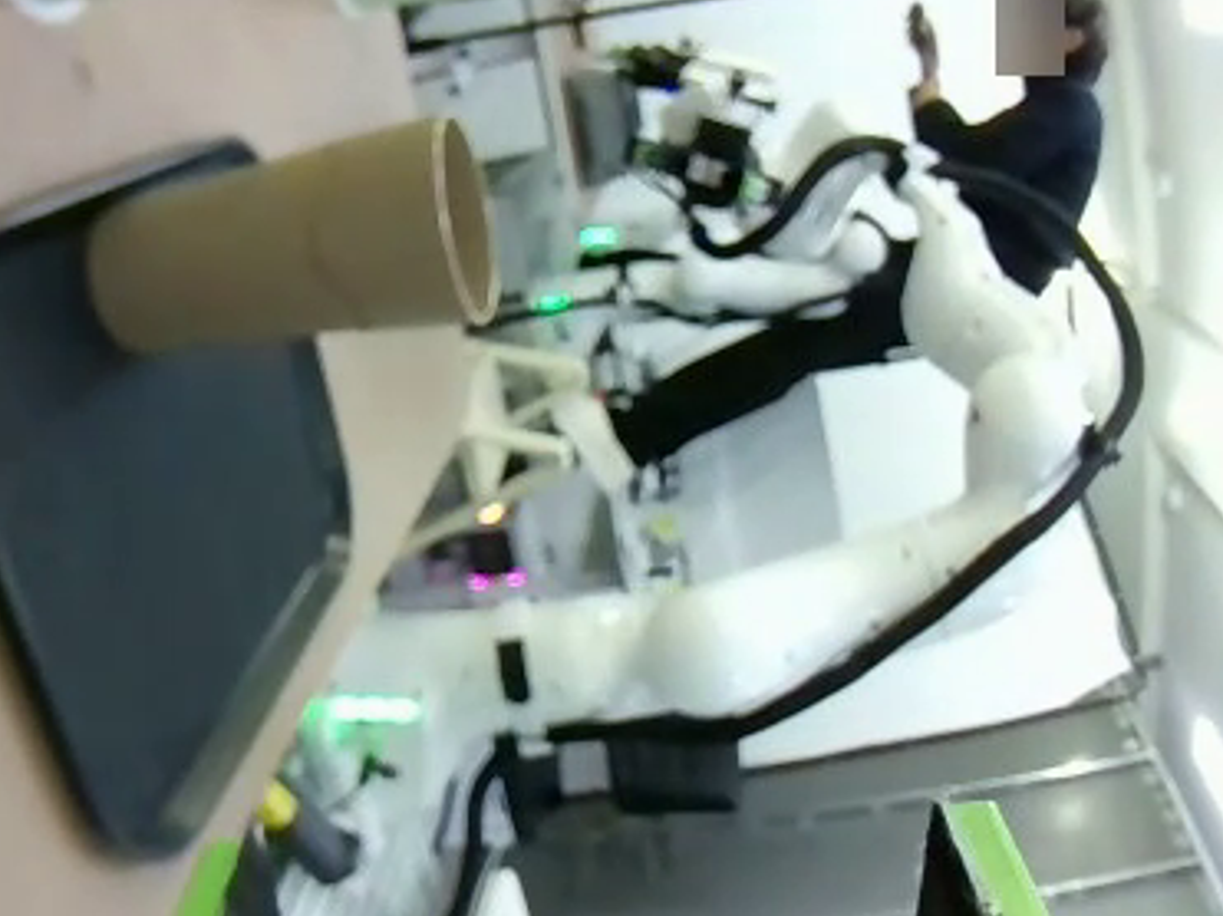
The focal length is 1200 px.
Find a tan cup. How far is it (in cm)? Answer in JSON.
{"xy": [288, 235], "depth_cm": 45.5}
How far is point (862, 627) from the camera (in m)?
0.924
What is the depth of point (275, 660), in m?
0.601
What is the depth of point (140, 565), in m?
0.487
